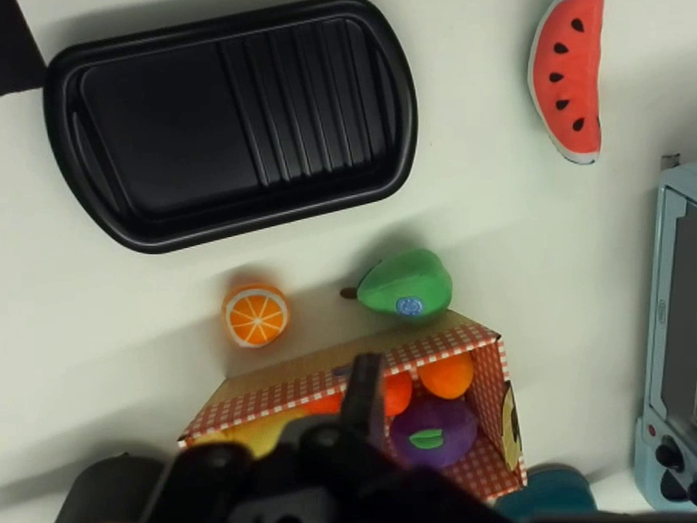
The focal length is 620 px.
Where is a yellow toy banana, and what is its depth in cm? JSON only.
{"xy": [262, 434], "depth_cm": 49.0}
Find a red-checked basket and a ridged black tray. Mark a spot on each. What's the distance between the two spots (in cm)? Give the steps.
Red-checked basket: at (308, 374), depth ≈ 52.9 cm
Ridged black tray: at (164, 142), depth ≈ 46.5 cm
Gap across the image ≈ 20.5 cm
Depth gap = 52.9 − 46.5 = 6.4 cm
Total distance = √(gap across the image² + depth gap²) = √(20.5² + 6.4²) = 21.5 cm
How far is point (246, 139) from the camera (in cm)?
47.7
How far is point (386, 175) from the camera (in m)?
0.500
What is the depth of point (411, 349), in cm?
52.1
